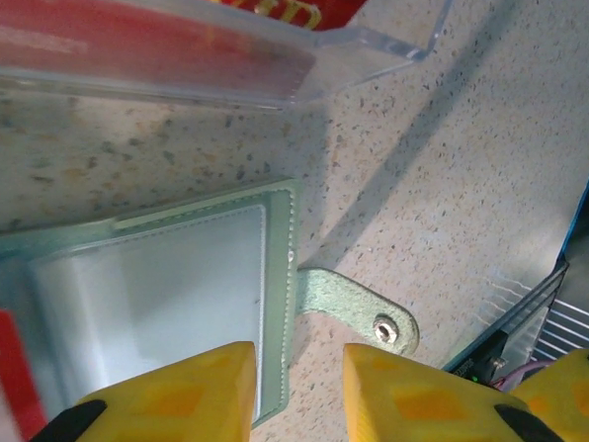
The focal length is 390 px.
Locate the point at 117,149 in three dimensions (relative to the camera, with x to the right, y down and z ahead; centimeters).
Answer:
(-4.2, -1.7, 9.0)

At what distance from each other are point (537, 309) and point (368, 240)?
444 mm

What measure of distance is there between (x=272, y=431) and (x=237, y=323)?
0.084 m

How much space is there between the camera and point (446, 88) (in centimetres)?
17.5

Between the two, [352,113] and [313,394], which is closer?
[352,113]

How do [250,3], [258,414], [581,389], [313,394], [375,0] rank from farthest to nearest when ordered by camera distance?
[313,394] > [258,414] > [375,0] > [581,389] > [250,3]

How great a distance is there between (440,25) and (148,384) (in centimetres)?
16.3

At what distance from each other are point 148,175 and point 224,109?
1.07 inches

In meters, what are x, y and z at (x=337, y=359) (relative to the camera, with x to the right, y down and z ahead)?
(0.022, 0.071, 0.196)

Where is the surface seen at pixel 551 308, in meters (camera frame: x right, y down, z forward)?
(0.376, 0.127, 0.557)

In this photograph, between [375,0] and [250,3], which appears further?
[375,0]

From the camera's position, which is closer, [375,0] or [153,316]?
[153,316]

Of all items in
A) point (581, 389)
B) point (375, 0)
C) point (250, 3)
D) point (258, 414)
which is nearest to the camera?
point (250, 3)

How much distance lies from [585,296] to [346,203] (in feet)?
1.773

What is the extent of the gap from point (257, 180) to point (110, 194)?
0.145 feet

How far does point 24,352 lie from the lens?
8.3cm

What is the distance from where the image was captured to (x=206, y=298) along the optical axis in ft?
0.374

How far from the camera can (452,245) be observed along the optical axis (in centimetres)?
24.3

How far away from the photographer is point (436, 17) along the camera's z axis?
151mm

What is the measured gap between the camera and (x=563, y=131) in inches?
12.41

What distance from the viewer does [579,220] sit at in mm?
506

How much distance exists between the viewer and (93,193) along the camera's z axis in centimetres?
9.0

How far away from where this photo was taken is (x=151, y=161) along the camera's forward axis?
3.80 inches
